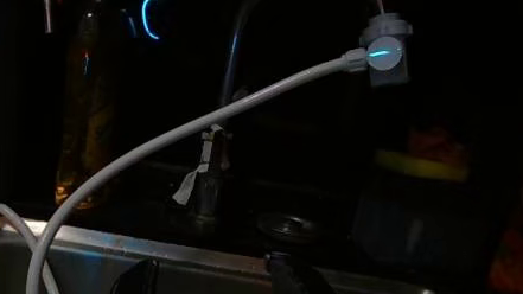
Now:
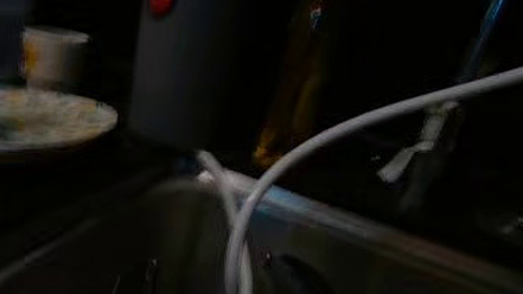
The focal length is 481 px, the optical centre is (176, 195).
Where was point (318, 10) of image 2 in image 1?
[86, 56]
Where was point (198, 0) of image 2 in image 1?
out of view
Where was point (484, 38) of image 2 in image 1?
[229, 70]
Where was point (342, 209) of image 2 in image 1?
[145, 237]
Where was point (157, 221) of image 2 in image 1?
out of view
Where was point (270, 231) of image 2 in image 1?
[82, 272]
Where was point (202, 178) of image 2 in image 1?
[5, 231]
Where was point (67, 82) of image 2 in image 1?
out of view
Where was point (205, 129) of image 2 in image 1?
out of view
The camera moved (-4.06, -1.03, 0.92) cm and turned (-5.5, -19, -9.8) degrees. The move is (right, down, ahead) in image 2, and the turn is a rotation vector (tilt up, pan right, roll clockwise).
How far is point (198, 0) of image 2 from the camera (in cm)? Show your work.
Same point in image 1: out of view, so can't triangulate
Estimated depth ≈ 50.1 cm
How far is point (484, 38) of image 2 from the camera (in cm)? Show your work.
Same point in image 1: (229, 70)
Lens distortion: small
Corrected for the turn = (229, 70) rotated by (5.5, 19, 9.8) degrees = (436, 30)
Shift in x = 436 - 484 = -48 px
Pixels from centre = 436 - 176 = 260 px
Depth = (focal length × move right - pixels from centre × move ahead) / shift = (481 × (-4.06) - 260 × 0.92) / (-48) = (-1952.86 - 239.2) / (-48) = -2192.06 / (-48) = 45.7 cm
